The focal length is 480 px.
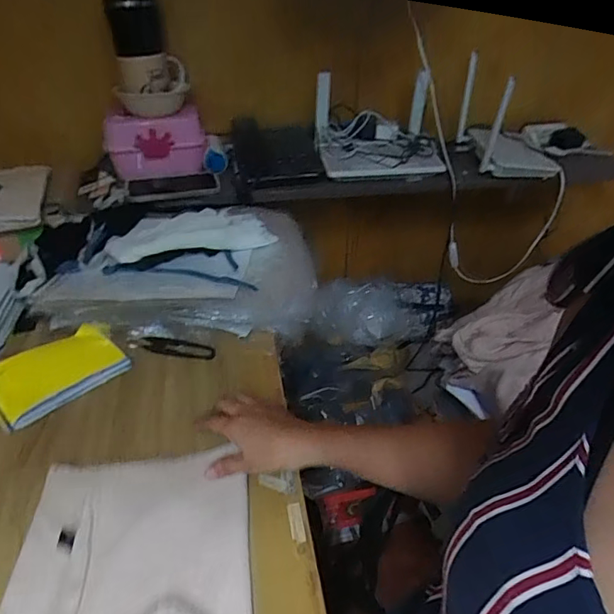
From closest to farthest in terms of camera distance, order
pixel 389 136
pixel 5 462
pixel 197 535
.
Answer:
pixel 197 535, pixel 5 462, pixel 389 136

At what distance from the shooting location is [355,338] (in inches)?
37.55

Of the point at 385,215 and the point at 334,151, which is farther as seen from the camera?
the point at 385,215

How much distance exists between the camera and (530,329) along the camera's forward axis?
0.81m

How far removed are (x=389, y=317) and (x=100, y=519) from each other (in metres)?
0.69

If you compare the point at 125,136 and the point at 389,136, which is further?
the point at 389,136

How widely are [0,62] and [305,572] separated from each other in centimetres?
85.9

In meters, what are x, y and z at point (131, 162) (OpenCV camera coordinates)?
(-0.311, -0.256, 0.851)

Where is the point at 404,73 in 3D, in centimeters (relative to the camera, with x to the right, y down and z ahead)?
(20.9, -50.3, 103.2)

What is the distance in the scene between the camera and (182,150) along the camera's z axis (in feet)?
2.84

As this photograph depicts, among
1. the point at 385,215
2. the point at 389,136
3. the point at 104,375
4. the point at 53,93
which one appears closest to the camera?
the point at 104,375

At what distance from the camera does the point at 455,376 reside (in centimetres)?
83.6

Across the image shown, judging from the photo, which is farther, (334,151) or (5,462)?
(334,151)

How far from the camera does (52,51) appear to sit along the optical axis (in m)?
0.66

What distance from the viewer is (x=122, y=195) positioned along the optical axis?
81.6 centimetres

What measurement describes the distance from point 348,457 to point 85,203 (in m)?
0.64

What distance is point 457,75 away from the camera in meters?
0.95

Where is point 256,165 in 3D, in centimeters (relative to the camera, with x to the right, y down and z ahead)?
(-9.0, -25.5, 86.6)

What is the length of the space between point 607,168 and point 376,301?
636 mm

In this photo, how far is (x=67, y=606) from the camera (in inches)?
14.81

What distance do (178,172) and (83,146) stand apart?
0.28 m

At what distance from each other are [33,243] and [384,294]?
2.092ft

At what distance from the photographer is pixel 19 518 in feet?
1.47
